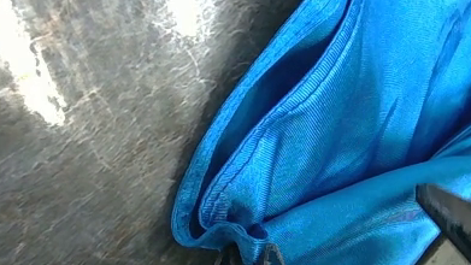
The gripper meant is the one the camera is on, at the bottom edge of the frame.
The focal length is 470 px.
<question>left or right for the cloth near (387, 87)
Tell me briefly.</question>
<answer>Right, that's it.</answer>
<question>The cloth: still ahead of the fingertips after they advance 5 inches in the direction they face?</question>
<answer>No.</answer>
